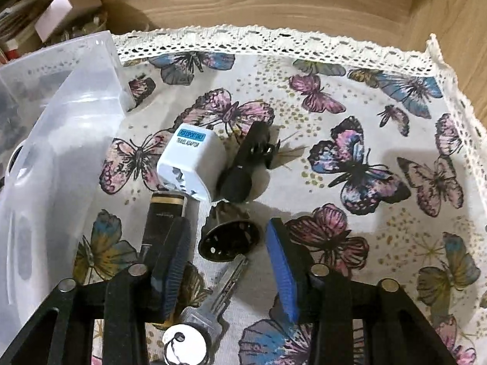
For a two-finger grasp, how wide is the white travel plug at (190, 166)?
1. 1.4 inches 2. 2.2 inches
1
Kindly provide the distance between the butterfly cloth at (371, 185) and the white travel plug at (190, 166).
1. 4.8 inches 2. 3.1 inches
1
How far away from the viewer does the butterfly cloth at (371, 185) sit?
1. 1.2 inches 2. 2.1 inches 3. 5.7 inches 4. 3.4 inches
3
